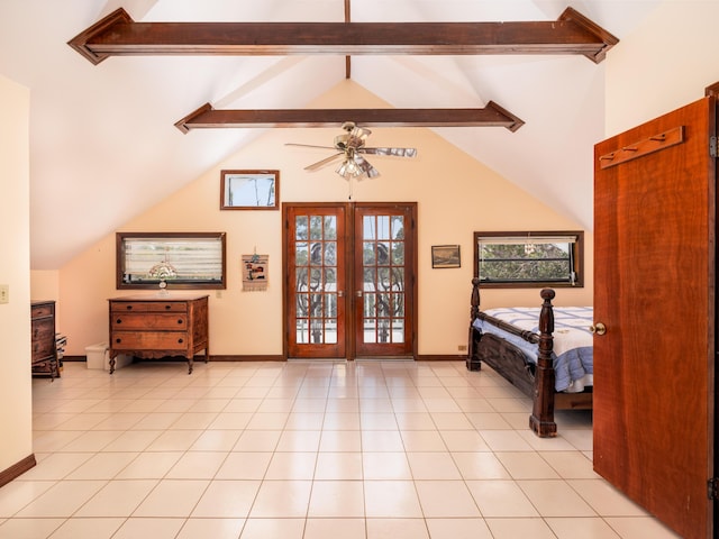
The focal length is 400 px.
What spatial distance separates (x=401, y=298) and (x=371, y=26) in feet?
11.7

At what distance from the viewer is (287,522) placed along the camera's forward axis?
2.10 meters

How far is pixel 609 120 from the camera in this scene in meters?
2.58

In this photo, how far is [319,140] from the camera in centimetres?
547

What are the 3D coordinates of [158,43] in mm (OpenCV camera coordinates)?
(-1305, -1473, 2607)

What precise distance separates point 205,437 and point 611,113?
145 inches

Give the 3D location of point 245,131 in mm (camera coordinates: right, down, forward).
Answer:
(-1420, -1714, 4992)

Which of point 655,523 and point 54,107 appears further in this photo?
point 54,107

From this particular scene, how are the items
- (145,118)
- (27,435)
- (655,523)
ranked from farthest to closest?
1. (145,118)
2. (27,435)
3. (655,523)

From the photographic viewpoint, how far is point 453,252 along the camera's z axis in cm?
549

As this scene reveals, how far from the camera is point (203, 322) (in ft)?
17.3

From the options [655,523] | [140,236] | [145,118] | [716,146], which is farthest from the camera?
[140,236]

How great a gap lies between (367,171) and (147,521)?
9.70ft

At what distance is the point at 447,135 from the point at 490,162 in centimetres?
67

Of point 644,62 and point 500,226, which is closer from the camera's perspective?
point 644,62

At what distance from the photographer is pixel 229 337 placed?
5.50 m

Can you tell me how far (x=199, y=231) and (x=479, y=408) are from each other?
414 centimetres

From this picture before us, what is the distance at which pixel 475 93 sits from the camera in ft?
13.2

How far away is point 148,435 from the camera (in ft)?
10.4

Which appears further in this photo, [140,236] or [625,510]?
[140,236]

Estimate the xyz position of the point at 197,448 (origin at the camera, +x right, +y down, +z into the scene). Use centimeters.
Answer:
(-119, 131, 293)

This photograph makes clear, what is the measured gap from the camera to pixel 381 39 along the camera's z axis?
2660 millimetres

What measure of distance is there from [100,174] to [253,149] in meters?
2.01
